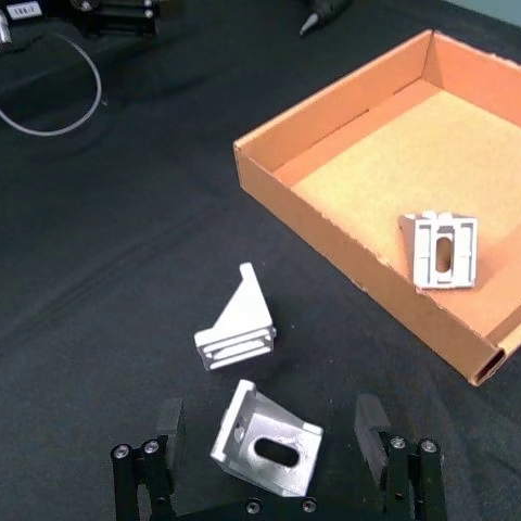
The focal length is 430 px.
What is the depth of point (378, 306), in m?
0.25
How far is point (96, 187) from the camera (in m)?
0.34
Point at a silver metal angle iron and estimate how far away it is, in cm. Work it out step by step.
Pixel: (266, 447)
Edge pixels: (252, 484), (285, 409)
Size in the image = √((285 - 252)² + (484 - 409)²) = 82 px
Real size ≈ 3.7 cm
Distance from the camera = focal length · real size / size in the image = 430 · 3.7 / 82 = 19.4 cm
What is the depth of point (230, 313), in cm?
21.9
